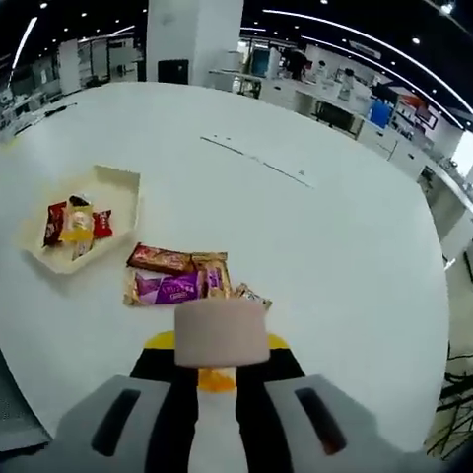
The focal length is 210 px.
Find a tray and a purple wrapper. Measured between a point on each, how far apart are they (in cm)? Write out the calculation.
Tray: pixel (110, 187), depth ≈ 31.7 cm
Purple wrapper: pixel (169, 290), depth ≈ 20.8 cm
Gap across the image ≈ 19.7 cm
Depth gap = 31.7 - 20.8 = 10.9 cm
Distance = √(gap across the image² + depth gap²) = √(19.7² + 10.9²) = 22.5 cm
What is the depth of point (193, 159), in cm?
40.5
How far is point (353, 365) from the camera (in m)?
0.178
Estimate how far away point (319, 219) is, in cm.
32.9
